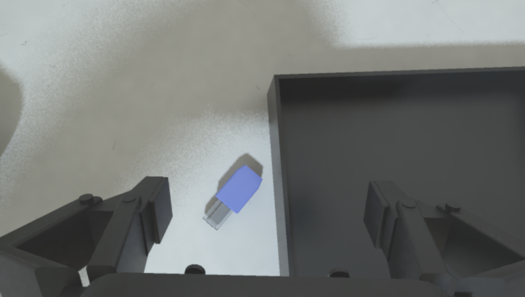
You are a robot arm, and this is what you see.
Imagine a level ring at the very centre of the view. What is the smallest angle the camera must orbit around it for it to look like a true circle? ~9 deg
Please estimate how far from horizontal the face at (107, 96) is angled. ~0 deg
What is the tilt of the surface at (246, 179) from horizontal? ~3 deg
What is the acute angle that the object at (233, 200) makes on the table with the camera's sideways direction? ~50 deg
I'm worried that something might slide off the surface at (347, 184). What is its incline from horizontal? ~0 deg
